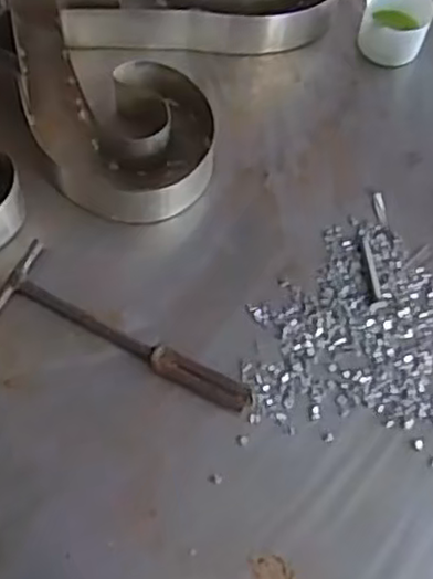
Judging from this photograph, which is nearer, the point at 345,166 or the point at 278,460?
the point at 278,460

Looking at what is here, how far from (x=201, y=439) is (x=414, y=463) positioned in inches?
6.53

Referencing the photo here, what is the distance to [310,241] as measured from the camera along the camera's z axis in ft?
2.33

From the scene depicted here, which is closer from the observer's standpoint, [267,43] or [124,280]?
[124,280]

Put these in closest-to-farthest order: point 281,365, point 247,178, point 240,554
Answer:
1. point 240,554
2. point 281,365
3. point 247,178

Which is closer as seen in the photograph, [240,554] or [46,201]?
[240,554]

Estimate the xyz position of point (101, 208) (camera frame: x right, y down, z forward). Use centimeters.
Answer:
(-10.4, -7.3, 71.6)

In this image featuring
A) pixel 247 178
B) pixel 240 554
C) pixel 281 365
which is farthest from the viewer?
pixel 247 178

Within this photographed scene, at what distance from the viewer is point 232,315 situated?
676 mm

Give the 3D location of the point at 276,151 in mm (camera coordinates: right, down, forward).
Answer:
(57, -132, 763)

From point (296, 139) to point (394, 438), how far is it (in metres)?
0.30

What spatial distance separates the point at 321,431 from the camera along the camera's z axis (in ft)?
2.09

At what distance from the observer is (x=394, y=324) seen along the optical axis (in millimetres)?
683

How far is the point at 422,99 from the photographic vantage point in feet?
2.63

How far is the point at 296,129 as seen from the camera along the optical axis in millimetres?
772

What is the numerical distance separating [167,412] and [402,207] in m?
0.29

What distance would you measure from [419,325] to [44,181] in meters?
0.35

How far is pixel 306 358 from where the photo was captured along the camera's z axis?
66.3 centimetres

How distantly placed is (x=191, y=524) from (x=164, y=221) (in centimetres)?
26.4

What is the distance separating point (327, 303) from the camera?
2.251 ft

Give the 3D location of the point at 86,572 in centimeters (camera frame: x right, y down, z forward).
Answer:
(-9.3, 20.1, 58.3)

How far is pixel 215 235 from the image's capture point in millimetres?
712

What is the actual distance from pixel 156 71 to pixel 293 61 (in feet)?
0.50
